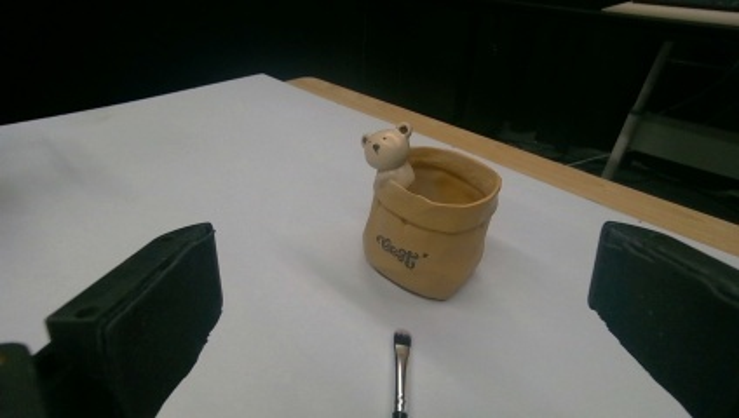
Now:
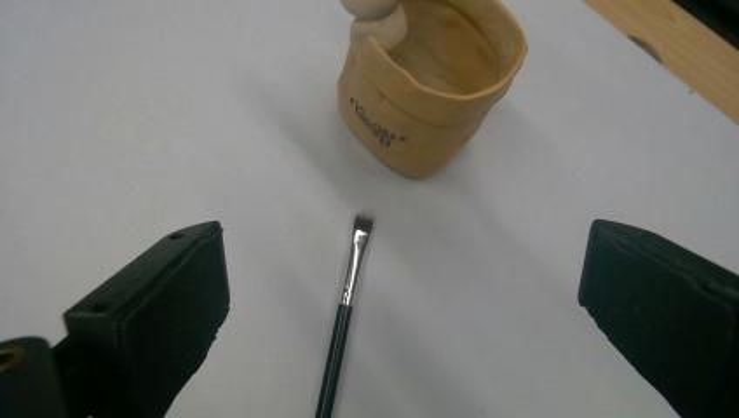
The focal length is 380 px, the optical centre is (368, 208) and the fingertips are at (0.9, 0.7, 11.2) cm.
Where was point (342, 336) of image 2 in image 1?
out of view
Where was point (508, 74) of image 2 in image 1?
[492, 192]
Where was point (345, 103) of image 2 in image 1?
[372, 244]
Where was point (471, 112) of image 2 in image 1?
[474, 219]
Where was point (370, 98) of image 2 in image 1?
[394, 228]
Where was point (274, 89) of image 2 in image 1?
[309, 250]
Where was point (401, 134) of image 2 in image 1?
[423, 251]
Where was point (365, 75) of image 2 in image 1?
[389, 209]
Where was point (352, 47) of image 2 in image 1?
[376, 194]
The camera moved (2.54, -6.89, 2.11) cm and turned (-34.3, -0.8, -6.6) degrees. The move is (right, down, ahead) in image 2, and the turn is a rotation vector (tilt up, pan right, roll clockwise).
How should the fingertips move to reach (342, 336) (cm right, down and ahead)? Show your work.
In image 1: out of view, so can't triangulate
Depth ~ 19.0 cm
Right of the camera = (x - centre x) * depth / focal length = (342 - 368) * 19.0 / 380 = -1.3 cm
Down from the camera = (y - centre y) * depth / focal length = (336 - 208) * 19.0 / 380 = 6.4 cm
From the fingertips = (right, down, depth) - fingertips = (-1.3, 6.4, 19.0) - (0.9, 0.7, 11.2) = (-2.2, 5.7, 7.8) cm
Between the fingers? no
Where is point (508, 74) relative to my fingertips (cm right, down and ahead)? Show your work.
In image 1: (492, 192)
Lens distortion: small
With the camera's turn undone = (492, 192) rotated by (34.3, 0.8, 6.6) degrees = (544, -55)
Shift in y = -55 - 74 = -129 px
Pixels from centre = -55 - 208 = -263 px
Depth = (focal length * move down - pixels from centre * move ahead) / shift = (380 * (-6.89) - (-263) * 2.11) / (-129) = (-2618.2 - (-554.93)) / (-129) = -2063.27 / (-129) = 16.0 cm
Right of the camera = (x - centre x) * depth / focal length = (508 - 368) * 16.0 / 380 = 5.9 cm
Down from the camera = (y - centre y) * depth / focal length = (74 - 208) * 16.0 / 380 = -5.6 cm
From the fingertips = (right, down, depth) - fingertips = (5.9, -5.6, 16.0) - (0.9, 0.7, 11.2) = (5.0, -6.3, 4.8) cm
Between the fingers? no
